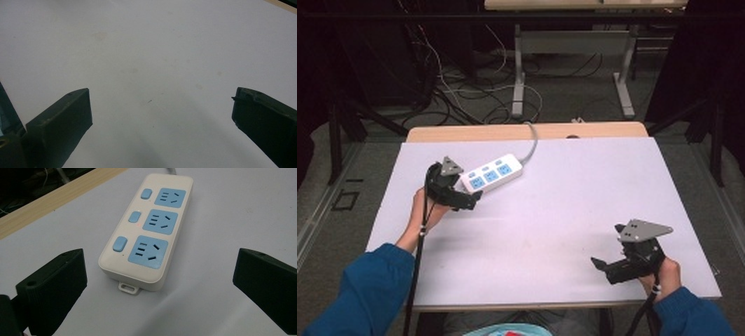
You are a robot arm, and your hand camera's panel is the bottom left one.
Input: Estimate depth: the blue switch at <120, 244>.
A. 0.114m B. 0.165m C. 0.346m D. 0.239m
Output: B. 0.165m
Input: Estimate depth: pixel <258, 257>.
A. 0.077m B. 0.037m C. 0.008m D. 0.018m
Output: A. 0.077m
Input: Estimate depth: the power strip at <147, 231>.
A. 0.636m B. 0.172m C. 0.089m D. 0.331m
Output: B. 0.172m
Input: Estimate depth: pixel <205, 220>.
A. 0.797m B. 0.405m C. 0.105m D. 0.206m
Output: D. 0.206m
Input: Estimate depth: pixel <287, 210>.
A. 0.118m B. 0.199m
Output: B. 0.199m
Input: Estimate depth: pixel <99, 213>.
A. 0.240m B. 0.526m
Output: A. 0.240m
